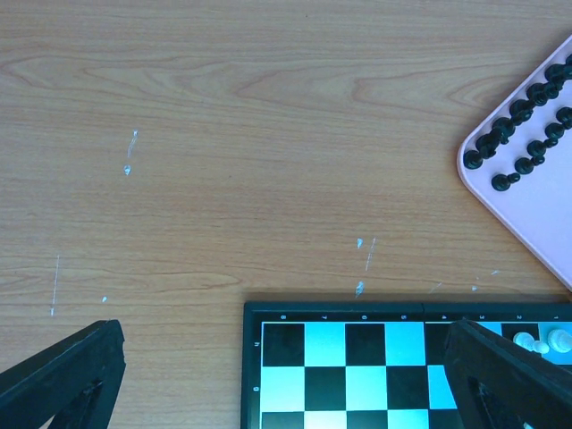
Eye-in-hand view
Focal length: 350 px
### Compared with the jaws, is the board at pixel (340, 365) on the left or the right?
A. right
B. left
A.

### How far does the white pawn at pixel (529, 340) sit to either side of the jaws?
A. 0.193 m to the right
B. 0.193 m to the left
A.

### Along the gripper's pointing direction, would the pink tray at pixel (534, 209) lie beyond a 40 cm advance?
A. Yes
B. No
B.

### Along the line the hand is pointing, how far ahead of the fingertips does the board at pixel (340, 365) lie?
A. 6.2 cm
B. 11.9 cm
B.

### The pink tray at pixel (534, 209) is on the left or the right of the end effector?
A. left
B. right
B.

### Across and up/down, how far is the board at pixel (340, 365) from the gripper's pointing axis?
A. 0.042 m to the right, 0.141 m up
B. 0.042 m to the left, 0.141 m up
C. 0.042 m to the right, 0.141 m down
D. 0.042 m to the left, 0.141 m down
C.

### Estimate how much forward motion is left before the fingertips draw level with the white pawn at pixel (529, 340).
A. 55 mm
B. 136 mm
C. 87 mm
B.

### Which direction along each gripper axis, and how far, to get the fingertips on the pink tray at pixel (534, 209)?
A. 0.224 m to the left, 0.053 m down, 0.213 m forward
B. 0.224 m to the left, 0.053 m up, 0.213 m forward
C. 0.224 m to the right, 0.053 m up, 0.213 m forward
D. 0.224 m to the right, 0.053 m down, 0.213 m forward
D.

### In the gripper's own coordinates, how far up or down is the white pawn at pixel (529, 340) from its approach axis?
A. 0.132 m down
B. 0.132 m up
A.

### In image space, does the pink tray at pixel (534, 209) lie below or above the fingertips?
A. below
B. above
B.

